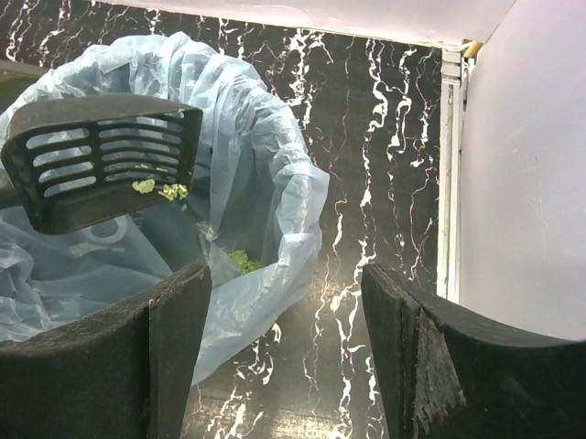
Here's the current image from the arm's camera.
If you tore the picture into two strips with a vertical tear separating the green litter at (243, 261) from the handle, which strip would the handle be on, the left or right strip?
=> left
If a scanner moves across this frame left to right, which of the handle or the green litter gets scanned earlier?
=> the handle
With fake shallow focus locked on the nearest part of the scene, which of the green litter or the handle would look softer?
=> the green litter
